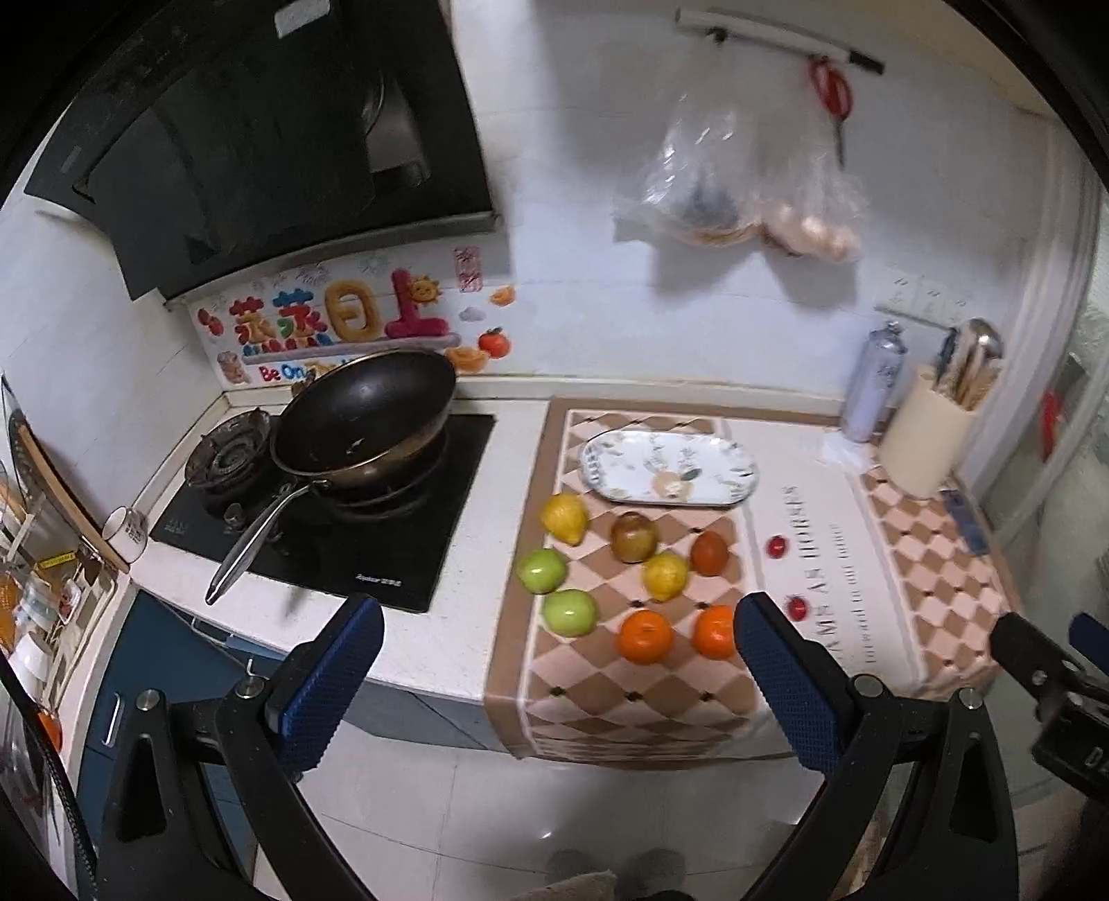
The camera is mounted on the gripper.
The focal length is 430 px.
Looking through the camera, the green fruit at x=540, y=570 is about 49.0 cm away.
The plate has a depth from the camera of 65.9 cm.
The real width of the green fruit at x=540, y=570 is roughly 5.7 cm.
